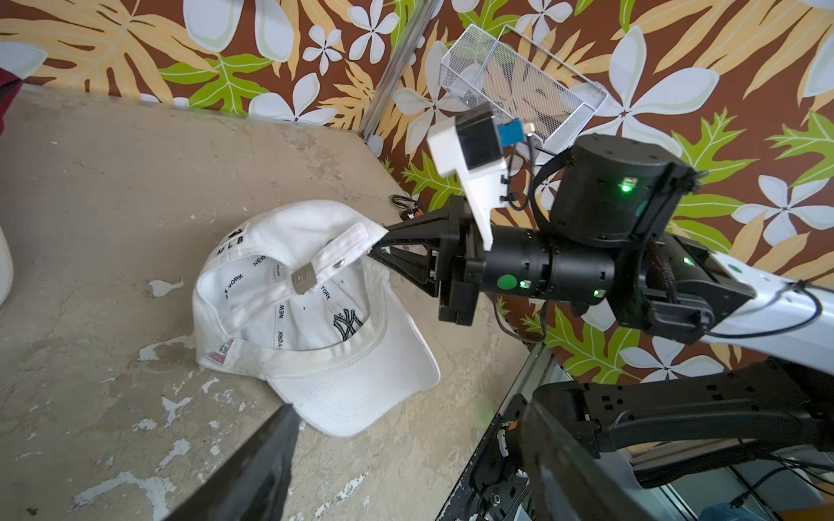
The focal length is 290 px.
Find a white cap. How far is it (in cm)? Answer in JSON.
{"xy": [361, 383], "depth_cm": 33.8}
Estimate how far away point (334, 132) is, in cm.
76.5
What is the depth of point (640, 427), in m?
0.341
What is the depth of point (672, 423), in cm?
32.8
